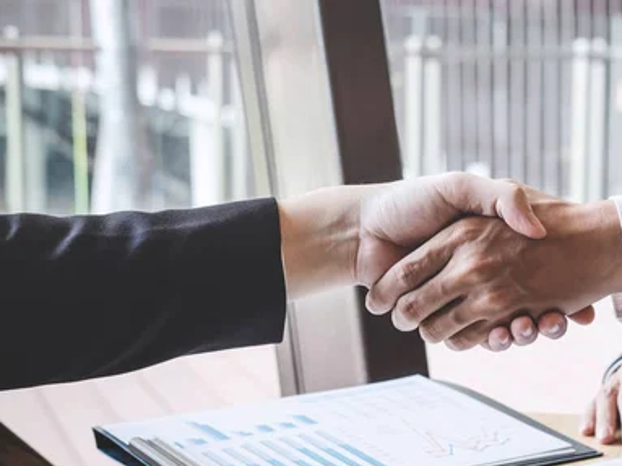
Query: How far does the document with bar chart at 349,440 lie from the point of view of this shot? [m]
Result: 1.393
